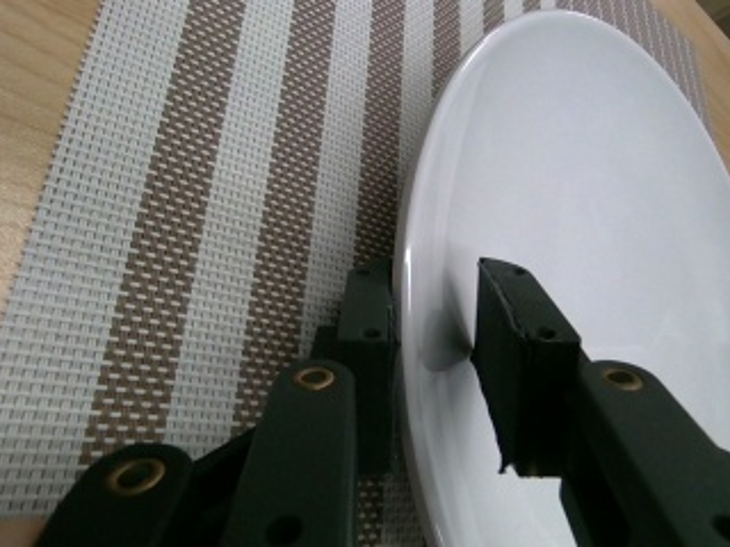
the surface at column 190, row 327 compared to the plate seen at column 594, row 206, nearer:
The surface at column 190, row 327.
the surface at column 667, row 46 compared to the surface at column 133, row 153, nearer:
The surface at column 133, row 153.
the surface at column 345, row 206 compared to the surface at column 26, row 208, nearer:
The surface at column 26, row 208.
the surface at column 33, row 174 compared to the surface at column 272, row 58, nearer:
The surface at column 33, row 174.
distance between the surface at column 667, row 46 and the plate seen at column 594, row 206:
0.17 metres.
